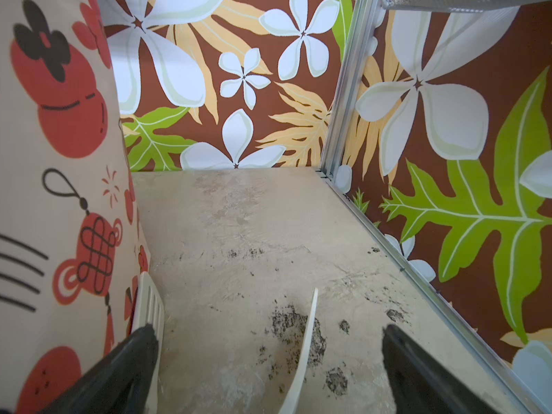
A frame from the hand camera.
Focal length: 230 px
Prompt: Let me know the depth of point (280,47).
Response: 0.423 meters.

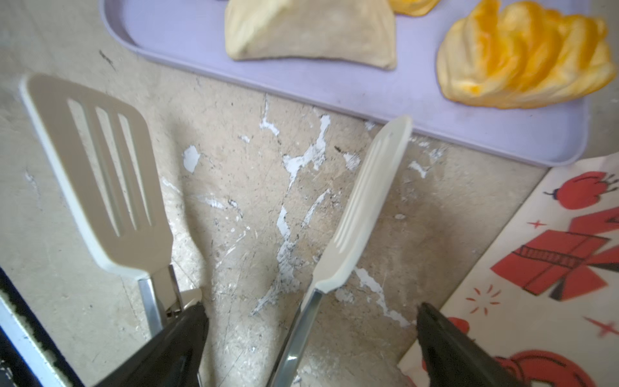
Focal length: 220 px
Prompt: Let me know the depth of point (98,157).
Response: 0.105 meters.

